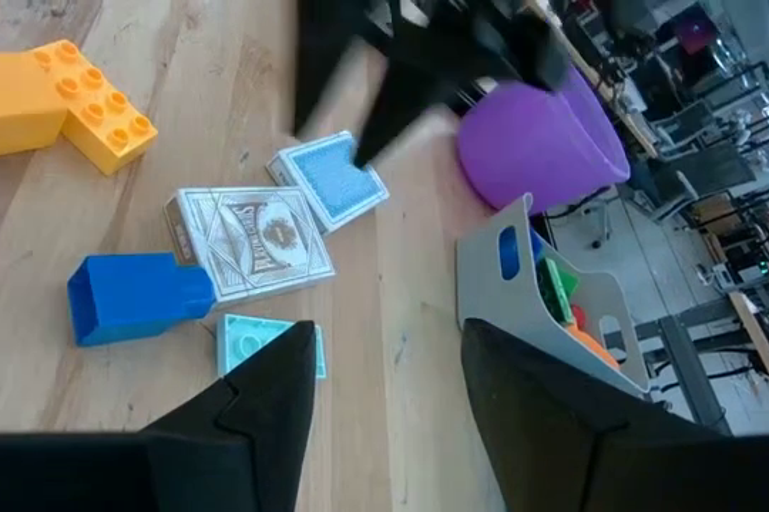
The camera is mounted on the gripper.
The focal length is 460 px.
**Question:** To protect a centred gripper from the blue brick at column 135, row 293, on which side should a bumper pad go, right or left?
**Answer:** left

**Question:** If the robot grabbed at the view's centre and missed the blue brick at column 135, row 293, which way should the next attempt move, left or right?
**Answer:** left

